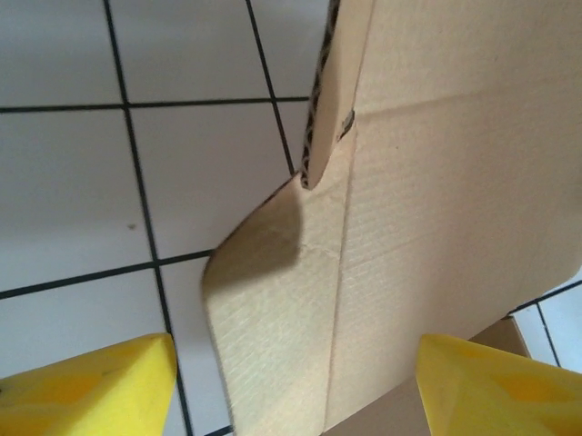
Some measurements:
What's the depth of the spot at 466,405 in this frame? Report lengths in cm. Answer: I'd say 6.8 cm.
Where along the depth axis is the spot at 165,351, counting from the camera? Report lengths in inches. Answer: Somewhere near 3.4 in.
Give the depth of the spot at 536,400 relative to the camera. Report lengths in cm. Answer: It's roughly 6.2 cm from the lens.
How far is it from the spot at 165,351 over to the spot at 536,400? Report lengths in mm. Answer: They're about 77 mm apart.
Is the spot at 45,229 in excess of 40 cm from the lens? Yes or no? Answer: No.
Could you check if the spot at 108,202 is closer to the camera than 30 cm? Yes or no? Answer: Yes.
